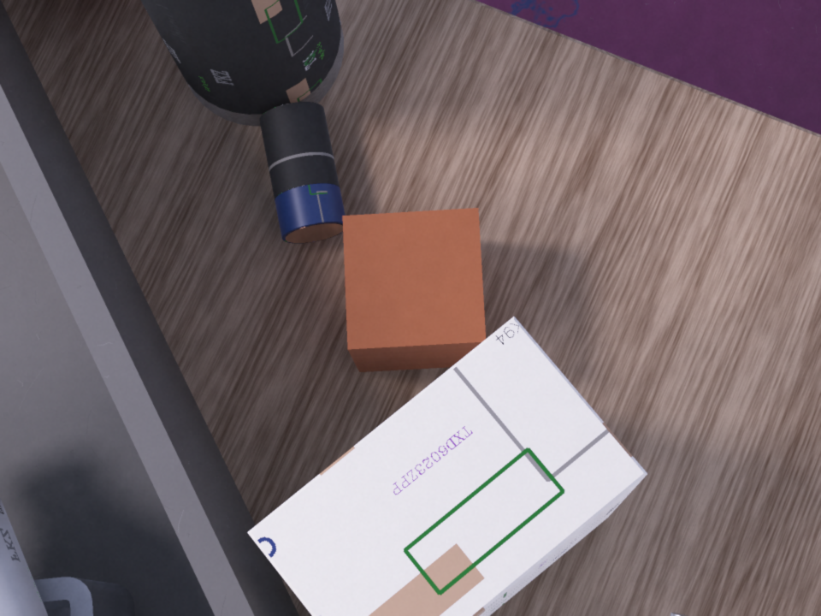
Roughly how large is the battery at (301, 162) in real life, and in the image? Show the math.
True size ≈ 5.4 cm
Opposite edges: (290, 104), (316, 241)
Apparent size = √((316 − 290)² + (241 − 104)²) = 139 px
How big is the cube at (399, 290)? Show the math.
True size ≈ 4.9 cm
Opposite edges: (346, 294), (482, 286)
Apparent size = √((482 − 346)² + (294 − 286)²) = 136 px
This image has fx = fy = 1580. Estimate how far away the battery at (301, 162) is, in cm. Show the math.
Distance from the camera = focal length × true size ÷ apparent size = 1580 × 5.4 ÷ 139 = 61.4 cm
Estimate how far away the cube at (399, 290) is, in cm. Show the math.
Distance from the camera = focal length × true size ÷ apparent size = 1580 × 4.9 ÷ 136 = 56.9 cm
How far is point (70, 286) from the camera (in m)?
0.506
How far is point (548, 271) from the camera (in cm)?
62.2
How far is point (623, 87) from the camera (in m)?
0.636
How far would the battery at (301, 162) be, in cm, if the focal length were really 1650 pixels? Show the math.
Distance from the camera = focal length × true size ÷ apparent size = 1650 × 5.4 ÷ 139 = 64.1 cm
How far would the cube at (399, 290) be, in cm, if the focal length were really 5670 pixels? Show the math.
Distance from the camera = focal length × true size ÷ apparent size = 5670 × 4.9 ÷ 136 = 204.3 cm
